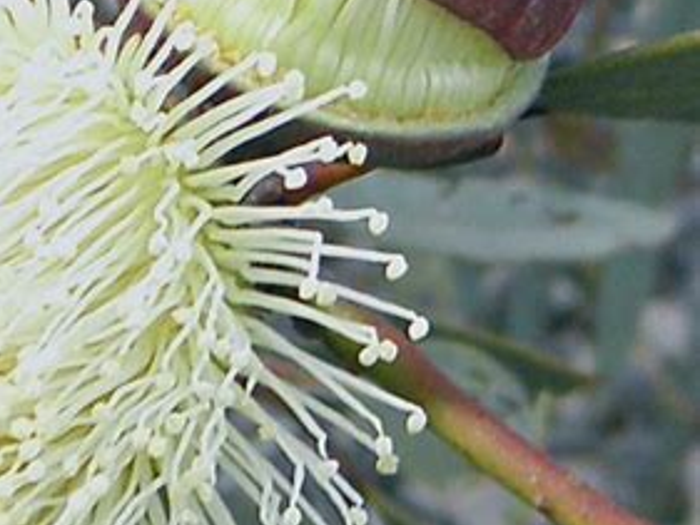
The green leaf at (506, 217) is at a depth of 0.32 m.
